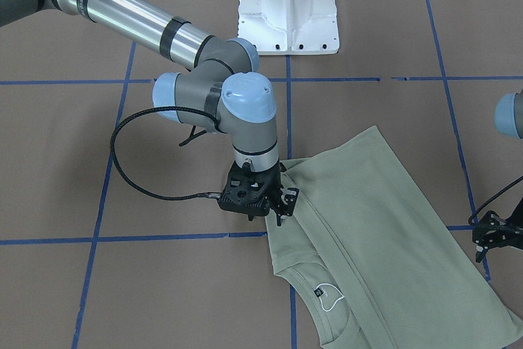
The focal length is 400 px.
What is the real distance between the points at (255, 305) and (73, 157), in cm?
52.6
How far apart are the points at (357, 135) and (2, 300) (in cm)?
78.3
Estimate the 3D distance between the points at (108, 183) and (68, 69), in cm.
34.5
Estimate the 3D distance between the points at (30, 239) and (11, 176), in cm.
15.8
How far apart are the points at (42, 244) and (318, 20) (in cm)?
83.3
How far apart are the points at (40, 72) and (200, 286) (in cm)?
67.8
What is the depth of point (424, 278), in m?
0.790
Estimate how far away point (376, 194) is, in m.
0.866
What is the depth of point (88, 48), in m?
1.015
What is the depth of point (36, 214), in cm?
83.0
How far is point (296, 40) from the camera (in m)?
1.031
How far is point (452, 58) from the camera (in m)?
1.061
